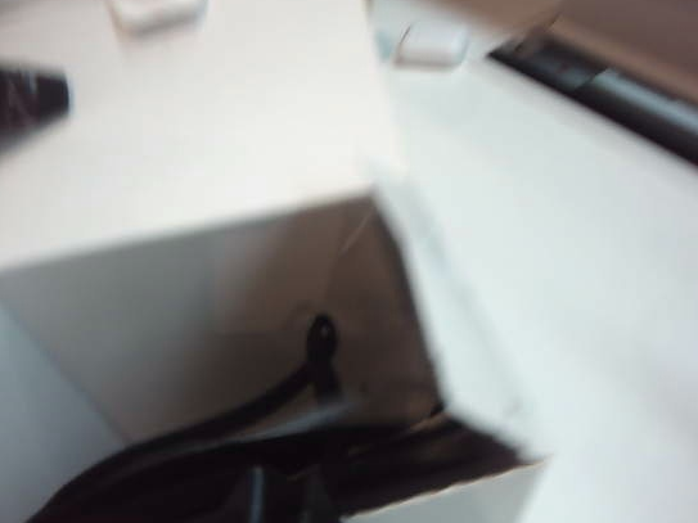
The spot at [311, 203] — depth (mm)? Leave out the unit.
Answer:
156
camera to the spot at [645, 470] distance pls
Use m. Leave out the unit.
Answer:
0.269
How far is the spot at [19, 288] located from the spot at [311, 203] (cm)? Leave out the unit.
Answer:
8.2
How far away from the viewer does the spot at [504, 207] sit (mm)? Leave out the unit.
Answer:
384
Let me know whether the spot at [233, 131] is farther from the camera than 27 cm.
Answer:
no
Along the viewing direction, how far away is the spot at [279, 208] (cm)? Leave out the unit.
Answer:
15.7
